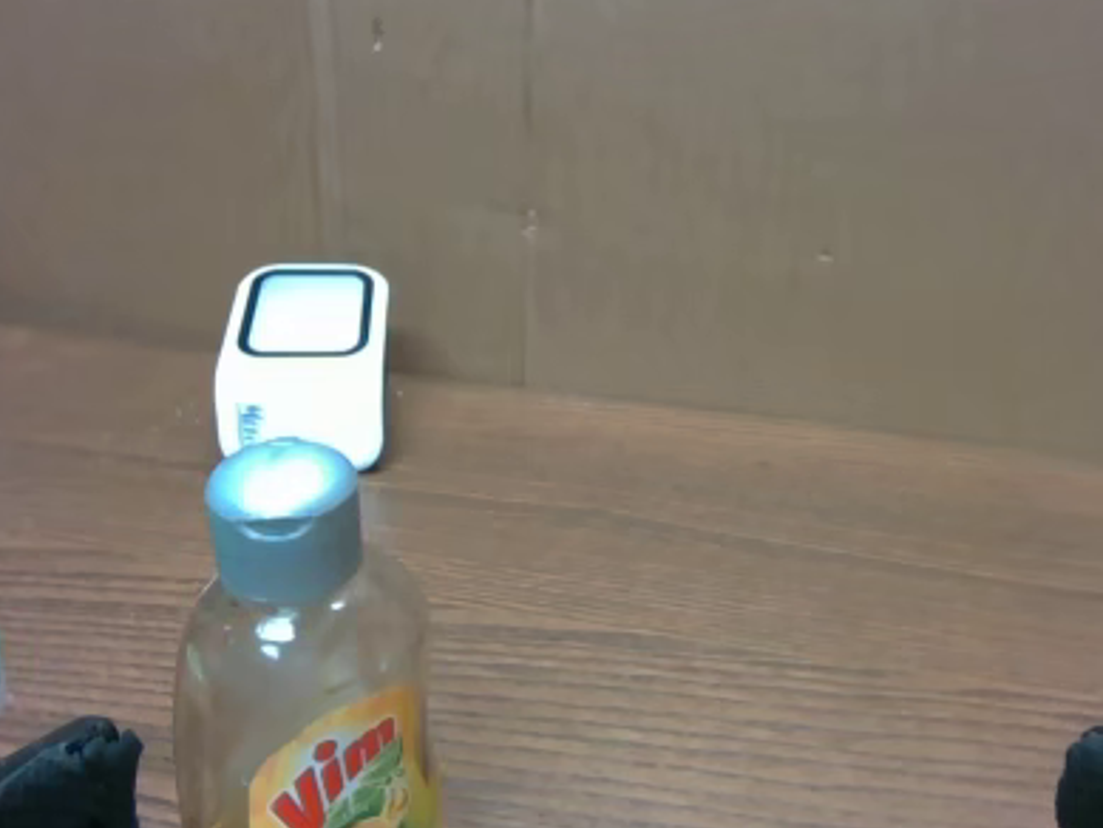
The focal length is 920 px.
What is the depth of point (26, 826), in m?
0.078
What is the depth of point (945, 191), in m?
0.552
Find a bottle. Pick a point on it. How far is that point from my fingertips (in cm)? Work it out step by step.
Where the fingertips would meet: pixel (619, 770), depth ≈ 9.5 cm
Bottle: pixel (304, 764), depth ≈ 20.4 cm
Forward = object depth - fingertip depth = 20.4 - 9.5 = 10.9 cm
Right of the fingertips ≈ -7.1 cm
Down from the fingertips ≈ 3.9 cm
Straight-line distance = √(forward² + right² + down²) = √(10.9² + (-7.1)² + 3.9²) = 13.6 cm
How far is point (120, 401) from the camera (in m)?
0.595
